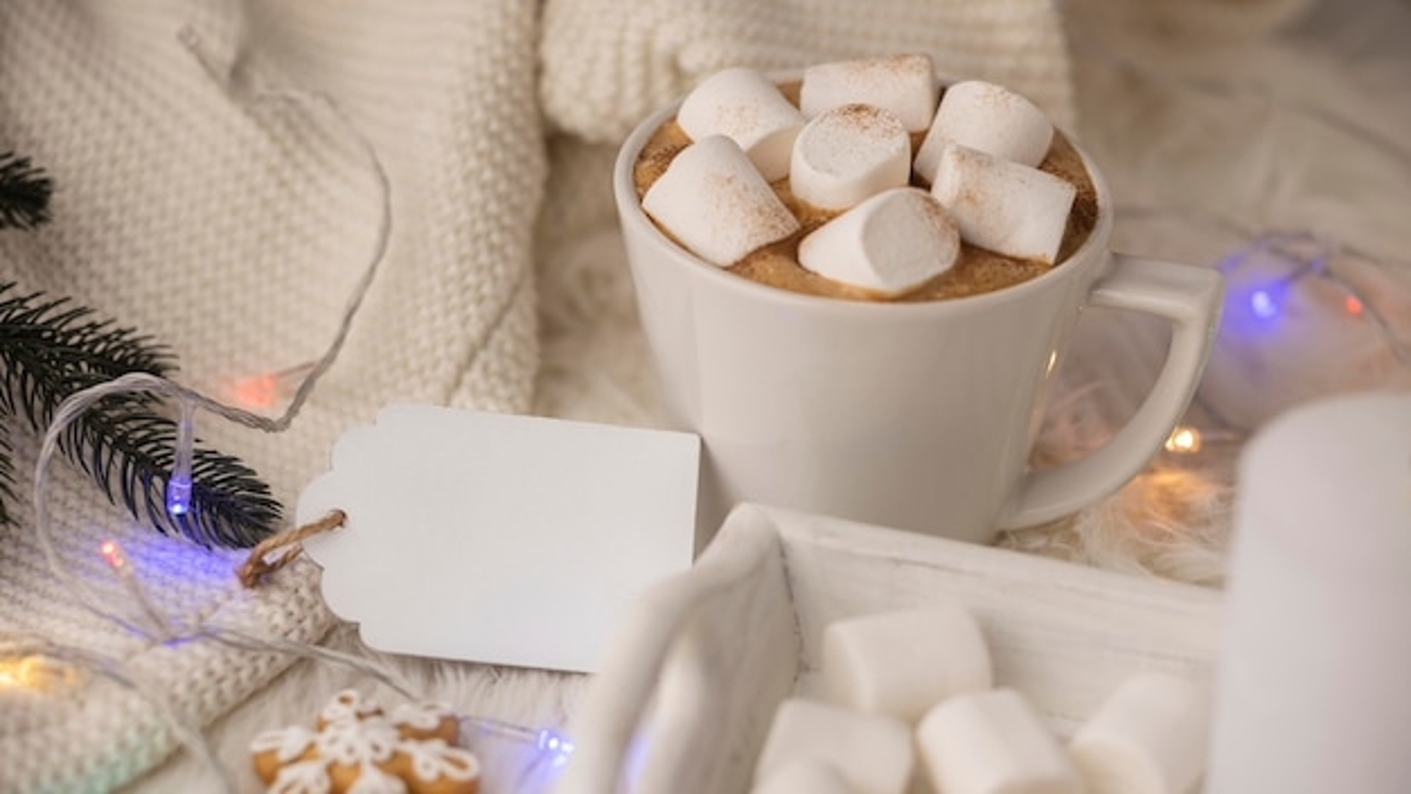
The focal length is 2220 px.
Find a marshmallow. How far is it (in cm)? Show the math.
Position in the image: (884, 242)
Edge pixels: (799, 258), (956, 231)
Apparent size = √((956 − 799)² + (258 − 231)²) = 159 px
Actual size ≈ 3.1 cm
Depth = focal length × actual size / apparent size = 2220 × 3.1 / 159 = 43.3 cm
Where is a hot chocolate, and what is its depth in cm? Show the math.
Position in the image: (932, 289)
Edge pixels: (639, 195), (1080, 244)
Apparent size = √((1080 − 639)² + (244 − 195)²) = 444 px
Actual size ≈ 8.8 cm
Depth = focal length × actual size / apparent size = 2220 × 8.8 / 444 = 44.0 cm
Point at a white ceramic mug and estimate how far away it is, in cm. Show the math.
Position in the image: (898, 382)
Edge pixels: (654, 364), (1191, 395)
Apparent size = √((1191 − 654)² + (395 − 364)²) = 538 px
Actual size ≈ 11.0 cm
Depth = focal length × actual size / apparent size = 2220 × 11.0 / 538 = 45.4 cm
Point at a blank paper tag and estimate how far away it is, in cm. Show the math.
Position in the image: (501, 533)
Edge pixels: (307, 542), (690, 519)
Apparent size = √((690 − 307)² + (542 − 519)²) = 384 px
Actual size ≈ 8.0 cm
Depth = focal length × actual size / apparent size = 2220 × 8.0 / 384 = 46.2 cm
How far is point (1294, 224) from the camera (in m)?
0.604
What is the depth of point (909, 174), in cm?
45.8
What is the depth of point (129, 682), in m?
0.437
